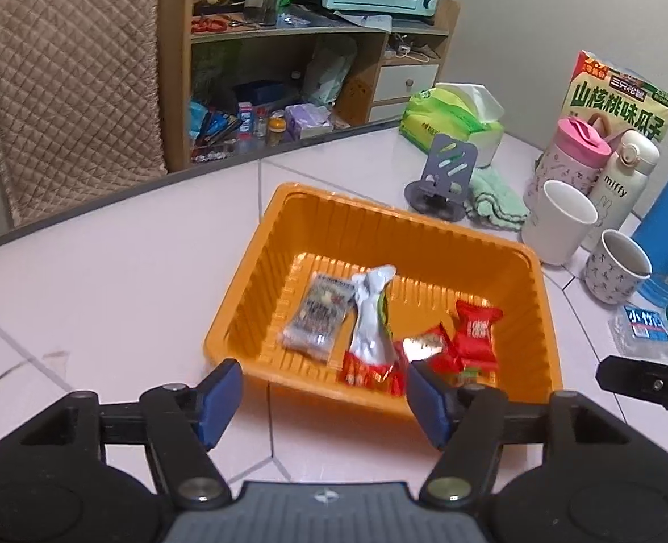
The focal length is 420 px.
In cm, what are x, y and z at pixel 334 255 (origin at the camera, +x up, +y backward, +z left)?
(1.7, -44.4, -0.1)

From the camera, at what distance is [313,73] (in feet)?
4.179

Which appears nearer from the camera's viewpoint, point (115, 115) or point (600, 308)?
point (600, 308)

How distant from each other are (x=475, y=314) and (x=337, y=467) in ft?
0.636

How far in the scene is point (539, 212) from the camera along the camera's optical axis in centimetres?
48.6

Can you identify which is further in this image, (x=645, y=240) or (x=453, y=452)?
(x=645, y=240)

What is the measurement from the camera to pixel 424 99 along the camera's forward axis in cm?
63.2

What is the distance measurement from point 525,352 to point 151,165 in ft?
3.344

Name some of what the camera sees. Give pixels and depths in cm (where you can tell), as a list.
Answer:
- long silver-and-red pouch [370,325]: 36.4 cm
- clear packet [319,314]
- orange tray [426,240]: 42.1 cm
- white tiled bench [108,268]: 38.6 cm

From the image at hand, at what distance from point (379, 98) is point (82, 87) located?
2.828 ft

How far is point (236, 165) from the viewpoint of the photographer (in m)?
0.541

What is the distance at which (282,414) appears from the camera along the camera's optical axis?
323mm

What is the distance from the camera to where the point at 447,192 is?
1.671 feet

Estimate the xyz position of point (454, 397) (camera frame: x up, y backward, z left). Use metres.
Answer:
(-0.033, -0.105, -0.032)

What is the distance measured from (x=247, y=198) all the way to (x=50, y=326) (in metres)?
0.272

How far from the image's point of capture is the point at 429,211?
1.778 ft

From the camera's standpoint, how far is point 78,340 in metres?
0.325

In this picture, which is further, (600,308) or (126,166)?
(126,166)
